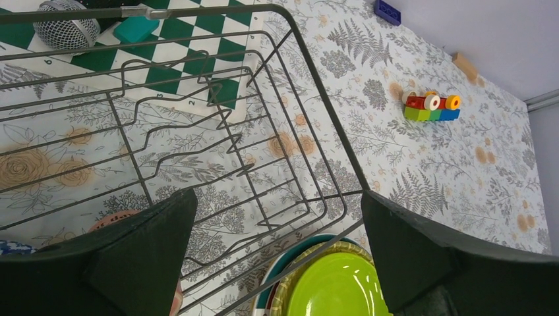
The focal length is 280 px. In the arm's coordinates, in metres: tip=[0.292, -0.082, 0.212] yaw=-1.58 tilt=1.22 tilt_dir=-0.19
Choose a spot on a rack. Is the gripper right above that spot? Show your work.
Rack: at (284, 222)
Where the gripper would land: (198, 224)
Error right in the image: about 0.109 m
Error up in the image: about 0.008 m
Image right, in the arm's axes = (cos(yaw), sin(yaw)) = (cos(-1.58), sin(-1.58)) = (-0.009, -1.000)
Image up, in the arm's axes = (-sin(yaw), cos(yaw)) = (1.000, -0.009)
Move = error right * image right + error up * image up = 0.109 * (-0.009, -1.000) + 0.008 * (1.000, -0.009) = (0.007, -0.109) m
Goal = tip + move = (0.292, -0.082) + (0.007, -0.109) = (0.299, -0.191) m
Distance to move = sqrt(0.007^2 + (-0.109)^2) = 0.109 m
Lined up (within 0.02 m)? 0.109 >= 0.02, so no
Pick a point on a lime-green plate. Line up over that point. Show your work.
Lime-green plate: at (336, 289)
Where the gripper would land: (198, 224)
Error right in the image: about 0.160 m
Error up in the image: about -0.073 m
Image right, in the arm's axes = (cos(yaw), sin(yaw)) = (cos(-1.58), sin(-1.58)) = (-0.009, -1.000)
Image up, in the arm's axes = (-sin(yaw), cos(yaw)) = (1.000, -0.009)
Move = error right * image right + error up * image up = 0.160 * (-0.009, -1.000) + (-0.073) * (1.000, -0.009) = (-0.074, -0.159) m
Goal = tip + move = (0.292, -0.082) + (-0.074, -0.159) = (0.218, -0.241) m
Distance to move = sqrt((-0.074)^2 + (-0.159)^2) = 0.175 m
Already lined up (within 0.02 m)? 0.175 >= 0.02, so no
